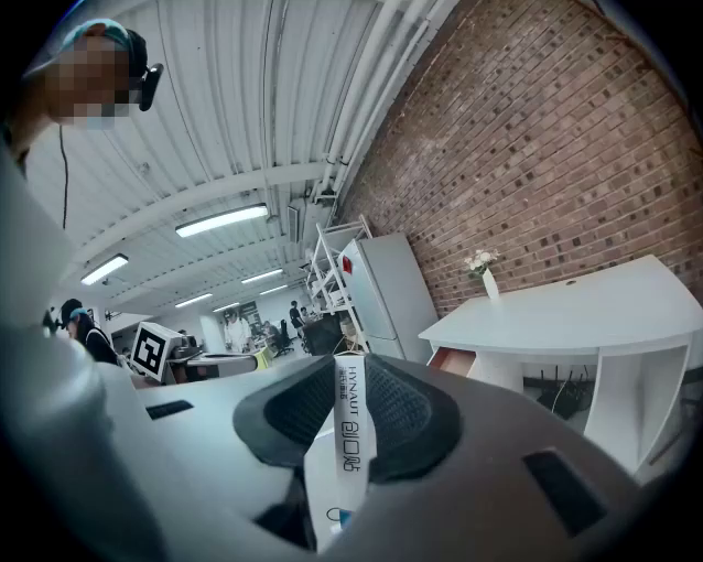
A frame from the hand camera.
**What's the range from the camera to the surface at (485, 213)? [m]**
Somewhere near 0.87 m.

**What's the range from the camera to the surface at (226, 144)? [m]**
Somewhere near 1.21 m.

**What's the range from the camera to the surface at (435, 343)? [m]**
Somewhere near 0.91 m.

**What's the range from the camera to the surface at (336, 133)? [m]**
Somewhere near 1.28 m.

**What's the range from the camera to the surface at (347, 190)? [m]**
Somewhere near 2.35 m.

